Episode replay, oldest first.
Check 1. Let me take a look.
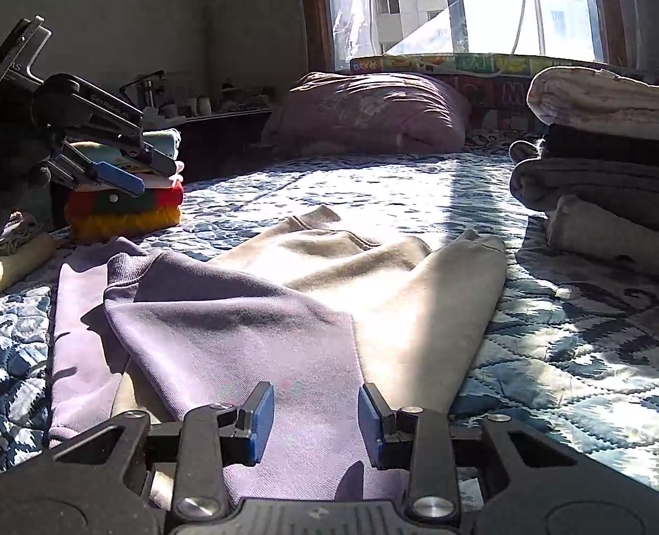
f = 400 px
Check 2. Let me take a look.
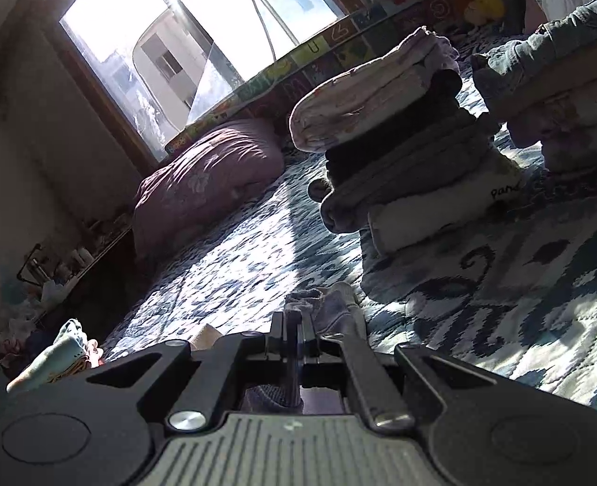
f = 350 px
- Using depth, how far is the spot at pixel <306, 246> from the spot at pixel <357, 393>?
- 52.9 cm.
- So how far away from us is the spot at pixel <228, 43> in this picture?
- 156.0 cm.
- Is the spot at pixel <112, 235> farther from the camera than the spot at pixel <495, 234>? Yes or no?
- Yes.
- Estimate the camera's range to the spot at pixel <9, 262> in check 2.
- 146.3 cm.
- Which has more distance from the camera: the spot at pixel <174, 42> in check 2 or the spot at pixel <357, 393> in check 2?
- The spot at pixel <174, 42> in check 2.
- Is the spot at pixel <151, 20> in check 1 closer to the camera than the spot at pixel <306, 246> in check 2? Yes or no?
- No.
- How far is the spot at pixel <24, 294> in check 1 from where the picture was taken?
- 38.4 cm.
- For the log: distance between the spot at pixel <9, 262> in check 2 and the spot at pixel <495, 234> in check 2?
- 215.4 cm.
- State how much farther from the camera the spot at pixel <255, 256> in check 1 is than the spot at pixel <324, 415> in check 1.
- 19.2 cm.
